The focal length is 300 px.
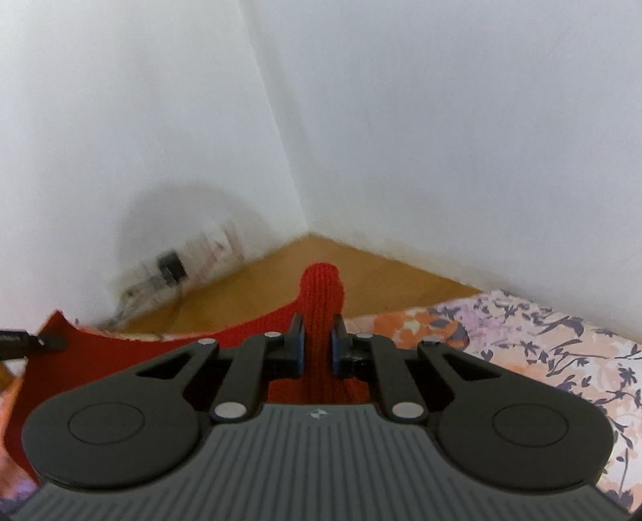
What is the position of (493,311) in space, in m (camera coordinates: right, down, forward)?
(0.171, 0.058, 0.257)

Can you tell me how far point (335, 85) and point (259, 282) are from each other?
335mm

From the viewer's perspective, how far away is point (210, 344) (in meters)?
0.087

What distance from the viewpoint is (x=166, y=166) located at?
464 millimetres

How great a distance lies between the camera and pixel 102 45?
0.329 metres

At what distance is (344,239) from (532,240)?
345 mm

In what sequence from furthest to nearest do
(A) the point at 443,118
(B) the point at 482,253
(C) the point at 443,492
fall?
1. (B) the point at 482,253
2. (A) the point at 443,118
3. (C) the point at 443,492

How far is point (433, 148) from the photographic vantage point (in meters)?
0.298

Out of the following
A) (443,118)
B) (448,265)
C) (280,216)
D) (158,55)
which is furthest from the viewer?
(280,216)

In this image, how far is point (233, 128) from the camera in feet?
1.679

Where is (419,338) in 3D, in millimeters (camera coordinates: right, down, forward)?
(97, 84, 274)

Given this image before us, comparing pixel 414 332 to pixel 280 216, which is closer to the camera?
pixel 414 332

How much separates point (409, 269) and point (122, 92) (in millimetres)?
560

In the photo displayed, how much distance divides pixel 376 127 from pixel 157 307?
0.479 metres

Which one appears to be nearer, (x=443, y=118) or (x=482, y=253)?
(x=443, y=118)

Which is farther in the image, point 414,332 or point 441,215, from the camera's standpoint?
point 441,215

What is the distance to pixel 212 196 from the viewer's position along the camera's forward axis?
523 millimetres

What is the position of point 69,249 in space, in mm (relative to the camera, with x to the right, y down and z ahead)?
(-444, -5, 393)

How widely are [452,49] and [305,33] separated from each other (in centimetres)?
24.7

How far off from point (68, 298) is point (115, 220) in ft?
0.590

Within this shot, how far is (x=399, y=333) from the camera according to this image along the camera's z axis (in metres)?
0.289

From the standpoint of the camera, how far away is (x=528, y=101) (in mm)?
184

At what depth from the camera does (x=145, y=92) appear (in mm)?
406
